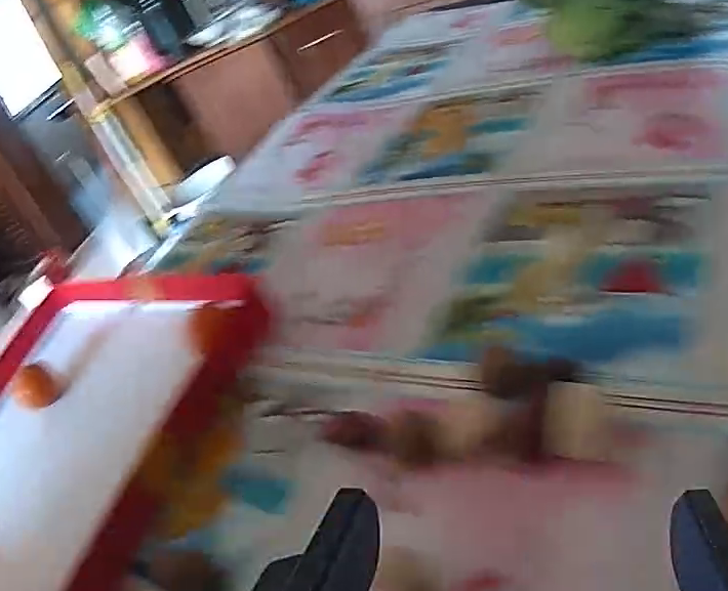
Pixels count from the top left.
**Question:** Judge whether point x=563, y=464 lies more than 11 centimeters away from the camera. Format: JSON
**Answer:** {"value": true}

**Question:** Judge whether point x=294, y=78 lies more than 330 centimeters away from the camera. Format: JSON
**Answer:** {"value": false}

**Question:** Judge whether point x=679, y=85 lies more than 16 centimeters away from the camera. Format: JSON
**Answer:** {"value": true}

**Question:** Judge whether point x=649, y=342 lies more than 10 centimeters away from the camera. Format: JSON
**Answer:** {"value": true}

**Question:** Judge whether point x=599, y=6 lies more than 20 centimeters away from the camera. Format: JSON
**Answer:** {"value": true}

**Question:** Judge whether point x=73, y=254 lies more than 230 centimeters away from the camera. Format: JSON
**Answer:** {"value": true}

